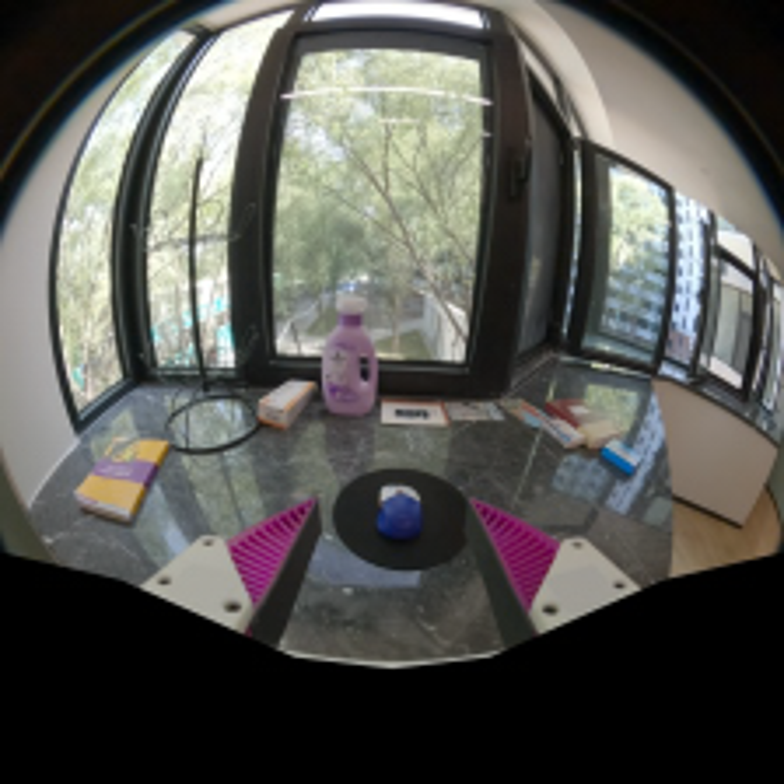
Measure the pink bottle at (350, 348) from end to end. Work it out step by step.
Physical size ≈ 26.9 cm
Edge pixels: (350, 295), (350, 414)
Size in pixels = 414 - 295 = 119 px
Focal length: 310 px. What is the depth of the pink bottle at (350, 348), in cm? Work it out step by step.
Depth = focal length · physical size / size in pixels = 310 · 26.9 / 119 = 70.1 cm
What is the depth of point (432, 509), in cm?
46.2
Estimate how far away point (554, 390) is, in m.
0.95
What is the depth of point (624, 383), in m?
1.09
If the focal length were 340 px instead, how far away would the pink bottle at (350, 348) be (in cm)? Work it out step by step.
Depth = focal length · physical size / size in pixels = 340 · 26.9 / 119 = 76.9 cm
